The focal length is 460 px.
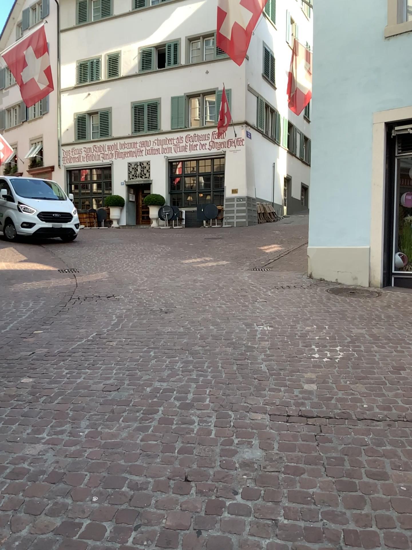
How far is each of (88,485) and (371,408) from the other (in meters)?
1.73

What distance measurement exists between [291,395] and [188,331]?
69.3 inches

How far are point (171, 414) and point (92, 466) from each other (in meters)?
0.65

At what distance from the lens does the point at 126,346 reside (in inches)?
166

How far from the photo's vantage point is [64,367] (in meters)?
3.71

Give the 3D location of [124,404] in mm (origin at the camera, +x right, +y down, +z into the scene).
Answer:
(-544, 861, 3018)

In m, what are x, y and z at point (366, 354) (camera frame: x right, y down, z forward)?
(1.33, 0.67, 3.80)

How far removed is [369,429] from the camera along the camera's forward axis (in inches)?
102

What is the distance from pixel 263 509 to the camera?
197 cm

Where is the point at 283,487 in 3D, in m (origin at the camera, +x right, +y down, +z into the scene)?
(0.35, 0.99, 2.11)

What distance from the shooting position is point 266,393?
3.11 metres

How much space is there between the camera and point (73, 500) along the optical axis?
6.78 feet

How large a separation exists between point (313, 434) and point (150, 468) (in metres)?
0.92

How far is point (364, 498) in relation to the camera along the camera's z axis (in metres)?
2.02

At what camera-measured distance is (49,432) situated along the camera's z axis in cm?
268

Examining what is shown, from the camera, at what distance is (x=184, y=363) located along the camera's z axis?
3746mm
